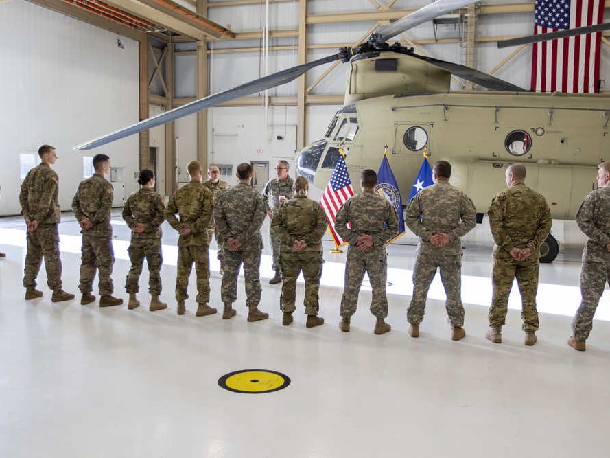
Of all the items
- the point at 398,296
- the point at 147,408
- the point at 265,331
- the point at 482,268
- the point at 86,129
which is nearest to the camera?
the point at 147,408

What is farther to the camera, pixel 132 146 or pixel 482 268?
pixel 132 146

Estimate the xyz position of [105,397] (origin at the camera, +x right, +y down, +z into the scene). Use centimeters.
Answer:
(-143, 121, 389)

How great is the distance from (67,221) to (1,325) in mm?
11181

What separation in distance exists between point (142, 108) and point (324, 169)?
45.3 feet

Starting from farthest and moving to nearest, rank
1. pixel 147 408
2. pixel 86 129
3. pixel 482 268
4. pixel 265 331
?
pixel 86 129 > pixel 482 268 > pixel 265 331 > pixel 147 408

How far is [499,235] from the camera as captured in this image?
16.7 ft

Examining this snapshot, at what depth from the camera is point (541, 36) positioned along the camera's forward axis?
9083 millimetres

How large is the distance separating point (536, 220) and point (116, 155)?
18.7m

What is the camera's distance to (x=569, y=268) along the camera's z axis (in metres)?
9.60

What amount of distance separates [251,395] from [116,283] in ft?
14.7

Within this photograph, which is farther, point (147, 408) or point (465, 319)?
point (465, 319)

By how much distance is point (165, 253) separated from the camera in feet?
34.3

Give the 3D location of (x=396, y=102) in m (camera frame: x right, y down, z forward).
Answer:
(1.73, -2.37, 10.13)

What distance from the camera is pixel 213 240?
41.8ft

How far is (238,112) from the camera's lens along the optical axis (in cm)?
2224

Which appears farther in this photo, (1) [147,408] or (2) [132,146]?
(2) [132,146]

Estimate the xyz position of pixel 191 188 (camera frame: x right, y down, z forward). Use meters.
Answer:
(-1.27, -0.46, 6.11)

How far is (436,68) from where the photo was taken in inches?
414

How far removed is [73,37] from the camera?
18.9 m

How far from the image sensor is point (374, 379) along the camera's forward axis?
4.32 m

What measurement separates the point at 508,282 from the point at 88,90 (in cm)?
1834

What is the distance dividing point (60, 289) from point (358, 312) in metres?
3.66
